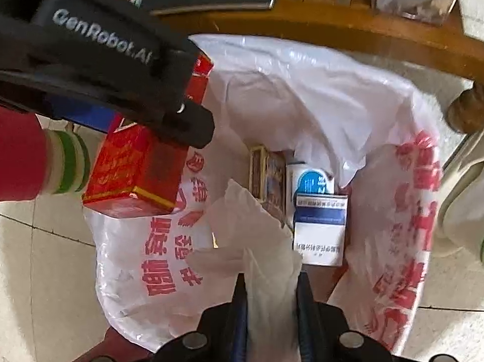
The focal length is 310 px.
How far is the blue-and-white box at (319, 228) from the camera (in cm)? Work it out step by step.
Real size ~ 8.1 cm
Endpoints: (317, 265), (321, 194)
Size in the image = sqrt((321 - 317)**2 + (265 - 194)**2) = 71 px
Distance = focal length * real size / size in the image = 310 * 8.1 / 71 = 35.4 cm
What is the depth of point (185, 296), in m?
0.25
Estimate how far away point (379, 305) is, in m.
0.20
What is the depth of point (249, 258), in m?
0.11
